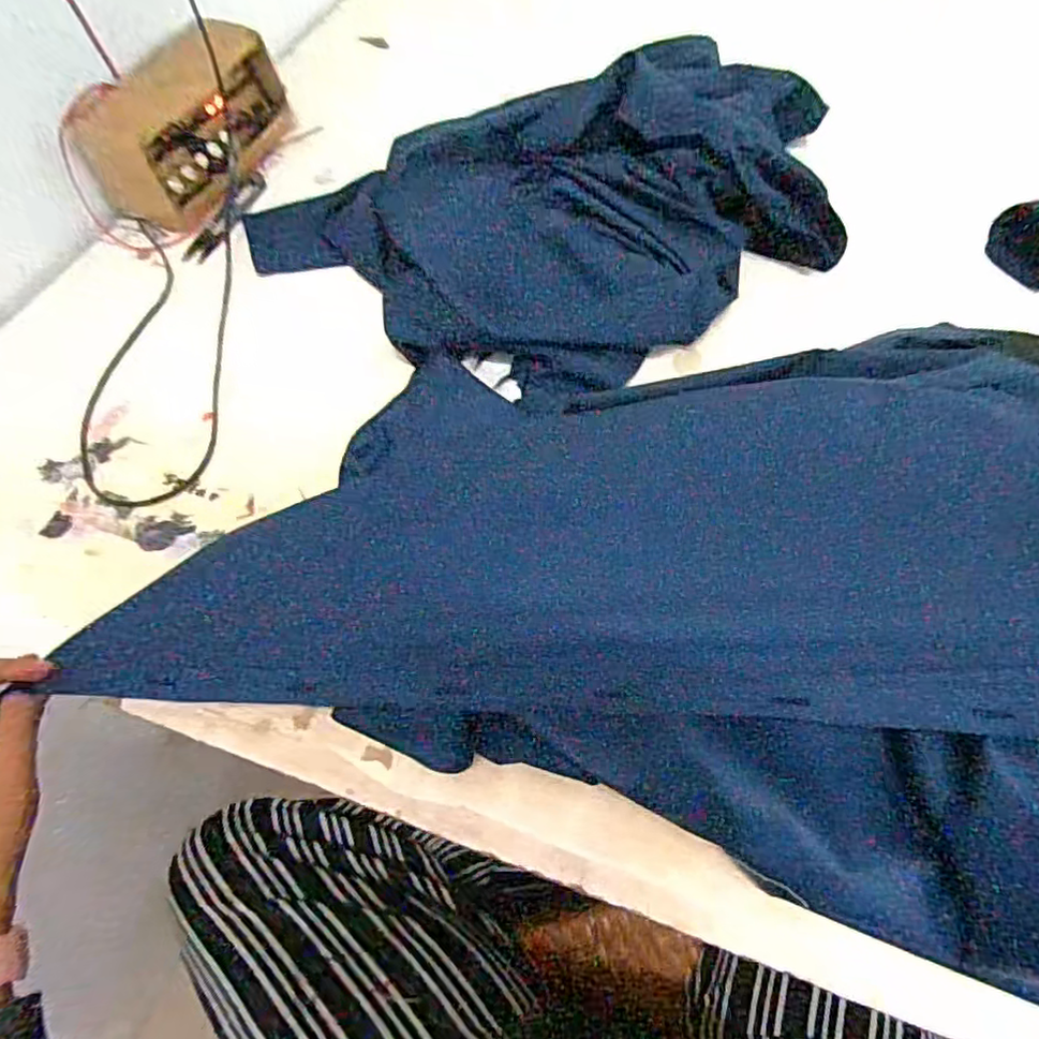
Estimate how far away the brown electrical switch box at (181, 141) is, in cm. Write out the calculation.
Edges: (98, 192), (277, 74)
Physical size ~ 19.3 cm
Size in the image = sqrt((277 - 98)**2 + (192 - 74)**2) = 214 px
Focal length ~ 650 px
Distance from the camera = focal length * physical size / size in the image = 650 * 19.3 / 214 = 58.6 cm
